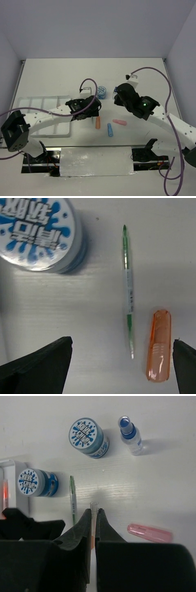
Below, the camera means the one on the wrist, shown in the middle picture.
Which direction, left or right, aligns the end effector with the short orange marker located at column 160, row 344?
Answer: right
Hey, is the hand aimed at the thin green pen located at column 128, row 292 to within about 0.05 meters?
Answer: Yes
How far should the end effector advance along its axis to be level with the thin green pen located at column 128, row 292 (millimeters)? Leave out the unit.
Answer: 85
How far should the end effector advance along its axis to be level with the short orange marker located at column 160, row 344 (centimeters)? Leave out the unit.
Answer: 4.5
